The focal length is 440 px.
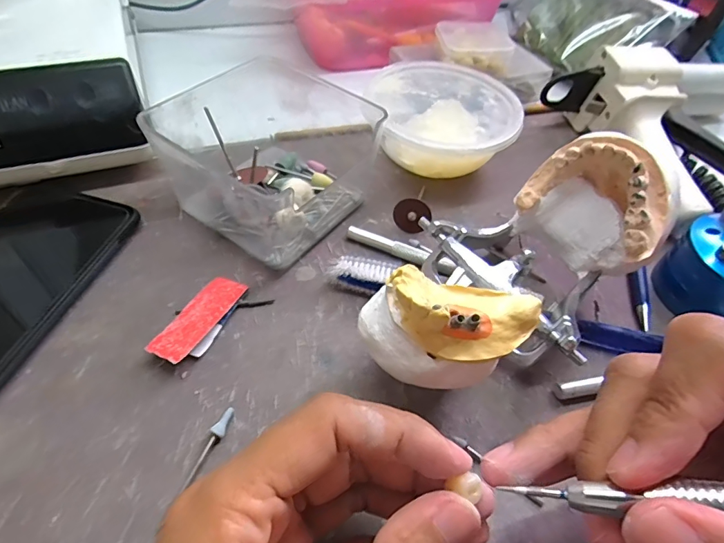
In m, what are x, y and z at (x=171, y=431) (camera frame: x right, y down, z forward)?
(-0.081, 0.068, 0.187)

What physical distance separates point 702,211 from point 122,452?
0.330 meters

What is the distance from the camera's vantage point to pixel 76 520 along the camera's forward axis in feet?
0.540

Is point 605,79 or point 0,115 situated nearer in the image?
point 0,115

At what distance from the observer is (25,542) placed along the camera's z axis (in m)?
0.159

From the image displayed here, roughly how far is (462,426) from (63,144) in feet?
0.854

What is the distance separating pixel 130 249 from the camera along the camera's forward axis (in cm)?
24.6

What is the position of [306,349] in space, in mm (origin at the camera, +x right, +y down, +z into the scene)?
(-27, 38, 217)

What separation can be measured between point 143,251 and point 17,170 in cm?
8.7

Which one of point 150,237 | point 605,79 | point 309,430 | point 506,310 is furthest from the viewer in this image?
point 605,79

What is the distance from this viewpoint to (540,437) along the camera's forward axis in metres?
0.140

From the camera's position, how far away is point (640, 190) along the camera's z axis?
19.7 centimetres

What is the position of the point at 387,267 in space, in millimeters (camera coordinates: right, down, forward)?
(14, -2, 238)

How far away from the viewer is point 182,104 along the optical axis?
9.52 inches

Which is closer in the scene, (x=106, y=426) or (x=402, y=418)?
(x=402, y=418)

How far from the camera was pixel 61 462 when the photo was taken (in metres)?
0.177

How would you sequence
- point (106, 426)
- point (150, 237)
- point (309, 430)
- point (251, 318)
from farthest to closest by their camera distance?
1. point (150, 237)
2. point (251, 318)
3. point (106, 426)
4. point (309, 430)

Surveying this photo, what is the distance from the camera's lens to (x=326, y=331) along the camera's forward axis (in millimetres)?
223

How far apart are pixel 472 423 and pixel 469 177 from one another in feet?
0.569

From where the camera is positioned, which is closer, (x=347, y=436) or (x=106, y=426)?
(x=347, y=436)

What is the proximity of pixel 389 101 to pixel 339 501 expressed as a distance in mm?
240

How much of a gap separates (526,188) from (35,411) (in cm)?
25.8

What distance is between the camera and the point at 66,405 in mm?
191
